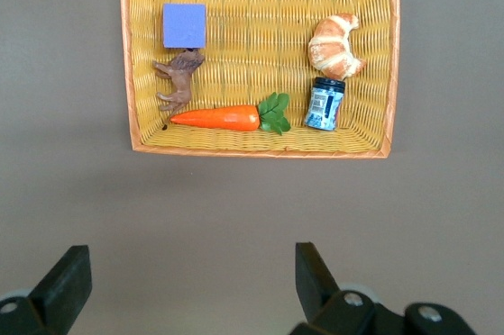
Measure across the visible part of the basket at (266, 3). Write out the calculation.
Real size ≈ 39.5 cm
Edges: (124, 55), (397, 58)
Size in pixels = √((397 − 124)² + (58 − 55)²) = 273 px
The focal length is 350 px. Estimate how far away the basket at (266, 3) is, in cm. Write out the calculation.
Distance = focal length × real size / size in pixels = 350 × 39.5 / 273 = 50.6 cm
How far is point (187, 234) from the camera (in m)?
0.615
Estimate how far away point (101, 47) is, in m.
0.570
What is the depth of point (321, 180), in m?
0.594
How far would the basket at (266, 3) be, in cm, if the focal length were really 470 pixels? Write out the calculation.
Distance = focal length × real size / size in pixels = 470 × 39.5 / 273 = 68.0 cm
